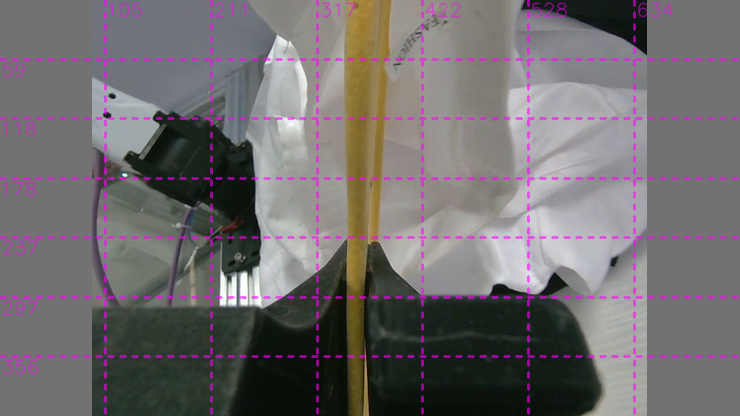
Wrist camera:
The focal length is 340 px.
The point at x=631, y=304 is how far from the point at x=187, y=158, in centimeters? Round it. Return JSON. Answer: {"value_cm": 40}
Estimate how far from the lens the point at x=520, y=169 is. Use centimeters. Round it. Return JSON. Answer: {"value_cm": 24}
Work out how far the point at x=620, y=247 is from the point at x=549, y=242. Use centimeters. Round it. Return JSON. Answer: {"value_cm": 5}
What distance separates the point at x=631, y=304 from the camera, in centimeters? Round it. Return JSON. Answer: {"value_cm": 25}
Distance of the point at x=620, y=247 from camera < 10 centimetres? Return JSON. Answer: {"value": false}
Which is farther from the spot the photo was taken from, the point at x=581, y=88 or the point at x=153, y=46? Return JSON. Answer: {"value": "point at x=153, y=46"}
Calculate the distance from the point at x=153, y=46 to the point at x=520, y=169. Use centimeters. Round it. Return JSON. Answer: {"value_cm": 61}
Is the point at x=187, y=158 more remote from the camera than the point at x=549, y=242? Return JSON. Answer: {"value": true}
